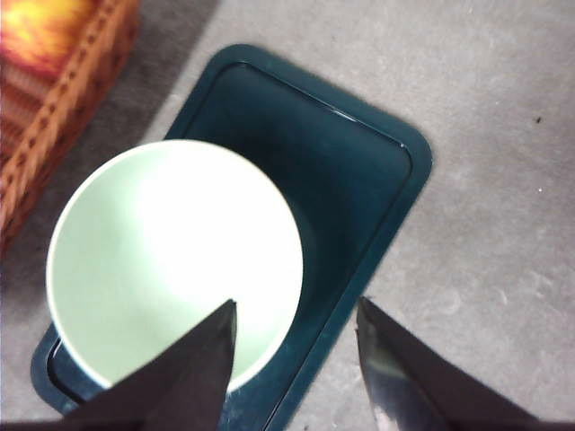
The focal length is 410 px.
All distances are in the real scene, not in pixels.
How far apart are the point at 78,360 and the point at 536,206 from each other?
0.268m

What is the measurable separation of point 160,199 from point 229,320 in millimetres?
156

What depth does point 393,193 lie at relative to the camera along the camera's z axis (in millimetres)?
252

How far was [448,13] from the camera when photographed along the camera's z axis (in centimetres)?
26.3

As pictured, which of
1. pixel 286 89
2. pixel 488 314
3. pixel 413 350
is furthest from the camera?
pixel 286 89

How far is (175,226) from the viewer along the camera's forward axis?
10.09 inches

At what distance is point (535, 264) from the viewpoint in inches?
9.62

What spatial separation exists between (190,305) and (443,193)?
0.173 meters

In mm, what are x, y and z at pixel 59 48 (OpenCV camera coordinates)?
(-127, -90, 220)

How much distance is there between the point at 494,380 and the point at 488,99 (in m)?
0.171

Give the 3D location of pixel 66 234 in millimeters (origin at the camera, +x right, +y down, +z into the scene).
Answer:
(-117, 10, 208)

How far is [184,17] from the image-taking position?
0.280 meters

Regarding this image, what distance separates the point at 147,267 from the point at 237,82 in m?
0.132

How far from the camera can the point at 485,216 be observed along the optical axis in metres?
0.250

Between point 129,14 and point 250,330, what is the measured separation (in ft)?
0.625

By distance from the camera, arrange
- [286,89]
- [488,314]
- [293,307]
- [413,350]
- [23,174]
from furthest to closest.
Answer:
[286,89], [488,314], [23,174], [293,307], [413,350]

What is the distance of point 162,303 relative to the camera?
0.253 m

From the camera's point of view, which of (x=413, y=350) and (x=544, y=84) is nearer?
(x=413, y=350)

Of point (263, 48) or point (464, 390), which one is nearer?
point (464, 390)

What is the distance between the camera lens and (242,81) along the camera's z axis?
0.268m

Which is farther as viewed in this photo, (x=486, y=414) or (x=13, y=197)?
(x=13, y=197)

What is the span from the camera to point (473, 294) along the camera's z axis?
0.808 feet

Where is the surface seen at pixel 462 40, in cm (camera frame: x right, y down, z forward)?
(10.6, -11.1, 26.1)
